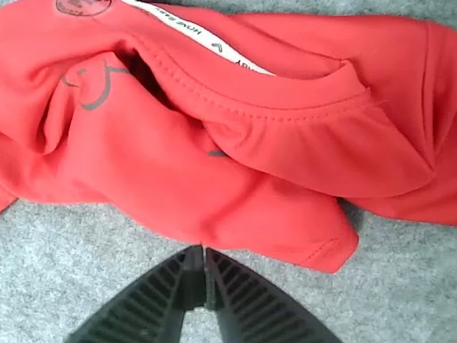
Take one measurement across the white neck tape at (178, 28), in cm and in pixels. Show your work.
True span ≈ 6.7 cm
Edges: (138, 0), (271, 75)
Span in the image = √((271 − 138)² + (75 − 0)²) = 153 px
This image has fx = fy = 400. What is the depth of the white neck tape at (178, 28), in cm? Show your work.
Depth = focal length × true span / span in the image = 400 × 6.7 / 153 = 17.5 cm
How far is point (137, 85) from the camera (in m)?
0.152
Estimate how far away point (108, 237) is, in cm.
22.5
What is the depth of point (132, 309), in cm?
9.9
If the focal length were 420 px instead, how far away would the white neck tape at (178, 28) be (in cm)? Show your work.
Depth = focal length × true span / span in the image = 420 × 6.7 / 153 = 18.4 cm
